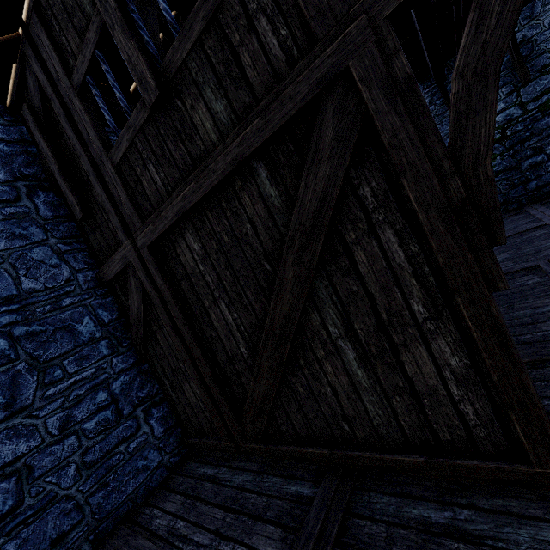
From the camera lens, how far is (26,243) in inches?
147

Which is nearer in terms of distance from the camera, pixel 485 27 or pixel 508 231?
pixel 485 27

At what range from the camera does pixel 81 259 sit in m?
4.15

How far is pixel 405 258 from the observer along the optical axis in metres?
1.81

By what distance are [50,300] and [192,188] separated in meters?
2.81

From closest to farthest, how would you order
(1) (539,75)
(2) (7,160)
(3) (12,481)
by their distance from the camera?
(3) (12,481) → (2) (7,160) → (1) (539,75)

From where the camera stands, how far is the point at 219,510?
292 cm

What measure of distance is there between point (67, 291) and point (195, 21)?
3.66 m

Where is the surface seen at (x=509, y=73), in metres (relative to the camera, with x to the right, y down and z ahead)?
(7.98, -6.87, 9.38)

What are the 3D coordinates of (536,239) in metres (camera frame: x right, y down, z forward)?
(5.92, -0.81, 6.22)

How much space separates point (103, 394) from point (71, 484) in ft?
3.28

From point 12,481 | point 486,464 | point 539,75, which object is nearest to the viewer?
point 486,464

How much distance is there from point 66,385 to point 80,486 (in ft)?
3.96

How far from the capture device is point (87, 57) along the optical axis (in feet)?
9.30

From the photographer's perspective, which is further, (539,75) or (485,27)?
(539,75)

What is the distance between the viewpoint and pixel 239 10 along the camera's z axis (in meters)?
1.87

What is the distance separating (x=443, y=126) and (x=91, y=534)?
1454 centimetres

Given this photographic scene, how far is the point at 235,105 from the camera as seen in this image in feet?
6.89

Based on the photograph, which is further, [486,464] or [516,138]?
[516,138]

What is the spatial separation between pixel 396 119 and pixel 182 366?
3.65 m

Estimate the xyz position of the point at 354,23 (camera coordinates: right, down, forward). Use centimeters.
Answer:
(44, -138, 150)

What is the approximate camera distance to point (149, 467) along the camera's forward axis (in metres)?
3.92

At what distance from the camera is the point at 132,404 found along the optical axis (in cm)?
402
